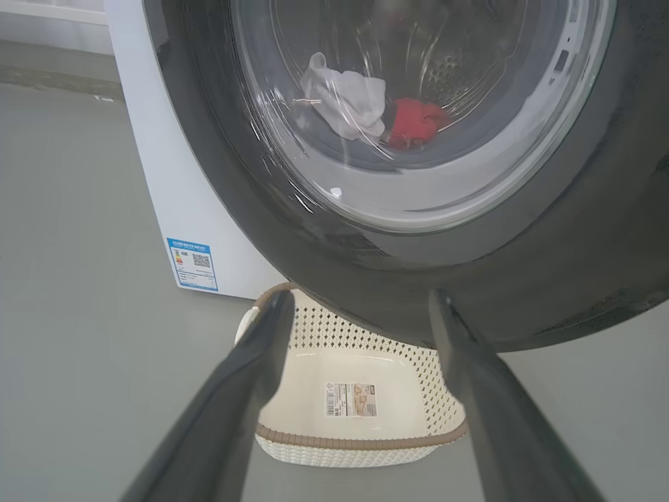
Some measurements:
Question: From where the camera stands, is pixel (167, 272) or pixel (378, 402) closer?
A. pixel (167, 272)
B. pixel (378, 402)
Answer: B

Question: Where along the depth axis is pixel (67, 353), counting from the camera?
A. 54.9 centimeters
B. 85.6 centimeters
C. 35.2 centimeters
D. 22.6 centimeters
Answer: A

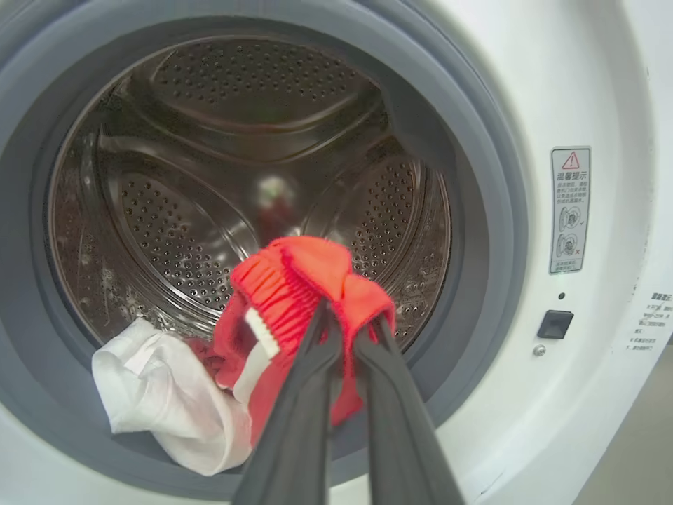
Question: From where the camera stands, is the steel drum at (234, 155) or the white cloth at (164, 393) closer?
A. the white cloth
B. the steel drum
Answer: A

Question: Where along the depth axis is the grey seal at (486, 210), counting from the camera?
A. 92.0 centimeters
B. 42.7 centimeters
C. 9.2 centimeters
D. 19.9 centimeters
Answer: D

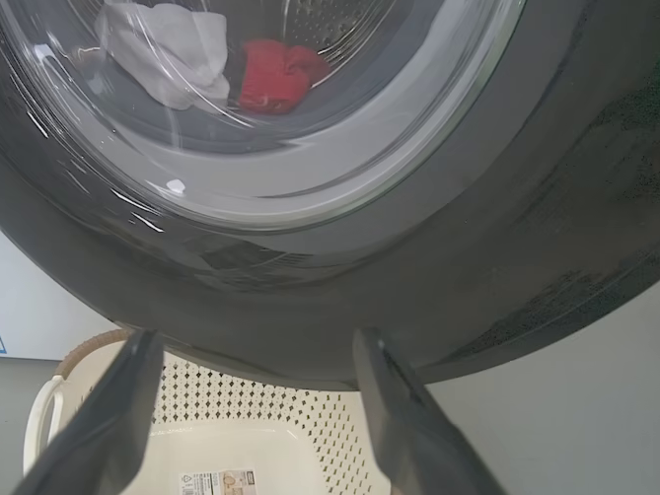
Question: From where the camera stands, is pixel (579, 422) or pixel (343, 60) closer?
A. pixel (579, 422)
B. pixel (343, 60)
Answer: B

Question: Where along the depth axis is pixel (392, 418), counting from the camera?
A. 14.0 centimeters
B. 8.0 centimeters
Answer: B

